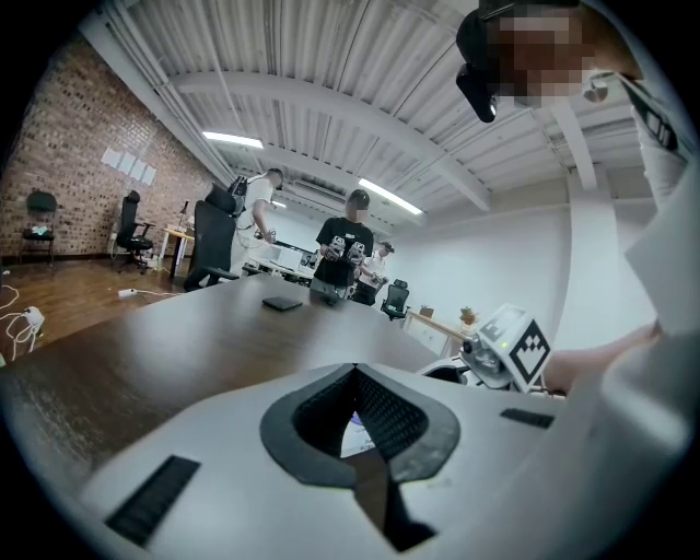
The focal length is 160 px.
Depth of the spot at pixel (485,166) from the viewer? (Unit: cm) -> 167 cm
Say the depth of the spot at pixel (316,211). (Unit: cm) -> 503 cm
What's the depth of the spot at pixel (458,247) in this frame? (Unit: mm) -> 2685 mm
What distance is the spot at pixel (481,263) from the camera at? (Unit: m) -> 2.21 m
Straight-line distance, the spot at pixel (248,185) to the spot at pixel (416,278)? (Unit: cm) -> 352 cm
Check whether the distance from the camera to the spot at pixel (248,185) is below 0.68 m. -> no
